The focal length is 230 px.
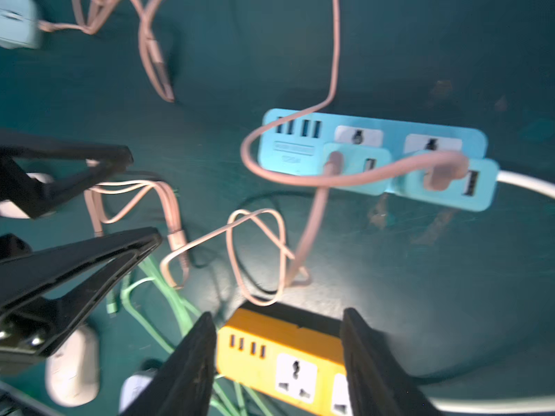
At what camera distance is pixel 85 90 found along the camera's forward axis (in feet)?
0.970

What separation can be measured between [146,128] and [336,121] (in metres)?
0.225

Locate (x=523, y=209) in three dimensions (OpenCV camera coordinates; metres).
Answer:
(0.185, 0.001, 0.179)

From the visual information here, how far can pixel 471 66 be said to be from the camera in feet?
0.582

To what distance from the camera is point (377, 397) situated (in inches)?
2.75

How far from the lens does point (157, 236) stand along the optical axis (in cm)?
13.9

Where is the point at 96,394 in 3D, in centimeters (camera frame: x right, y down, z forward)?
(-26.2, 25.1, 34.9)

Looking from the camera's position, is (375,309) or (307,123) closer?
(307,123)

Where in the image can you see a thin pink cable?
(58, 26)

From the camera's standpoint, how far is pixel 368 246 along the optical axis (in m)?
0.214

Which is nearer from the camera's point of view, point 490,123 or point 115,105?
point 490,123

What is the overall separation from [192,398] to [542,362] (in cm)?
25.8

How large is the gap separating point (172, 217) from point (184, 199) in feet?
0.080

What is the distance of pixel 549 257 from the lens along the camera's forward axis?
179 millimetres

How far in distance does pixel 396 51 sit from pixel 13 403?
0.731m

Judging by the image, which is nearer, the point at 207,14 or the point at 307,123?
the point at 307,123

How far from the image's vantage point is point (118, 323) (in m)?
0.321

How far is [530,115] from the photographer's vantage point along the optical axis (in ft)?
0.560
